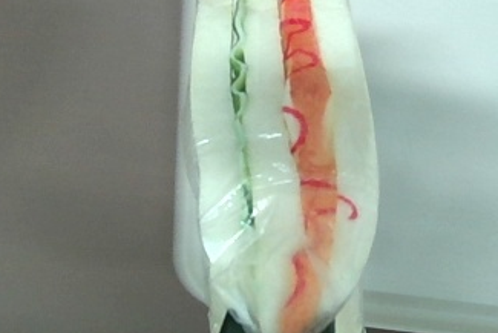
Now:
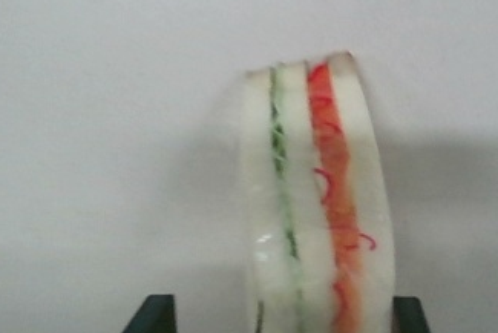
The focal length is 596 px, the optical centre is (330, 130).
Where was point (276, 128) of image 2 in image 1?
moved
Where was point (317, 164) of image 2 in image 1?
moved
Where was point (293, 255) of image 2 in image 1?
moved
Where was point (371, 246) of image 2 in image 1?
moved
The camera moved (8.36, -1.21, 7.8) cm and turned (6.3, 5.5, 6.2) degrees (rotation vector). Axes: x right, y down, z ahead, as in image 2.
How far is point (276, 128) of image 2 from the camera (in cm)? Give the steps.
In image 1: it moved, so can't triangulate
Estimated depth ≈ 23.1 cm
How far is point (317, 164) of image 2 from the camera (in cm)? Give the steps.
In image 1: it moved, so can't triangulate
Estimated depth ≈ 22.1 cm
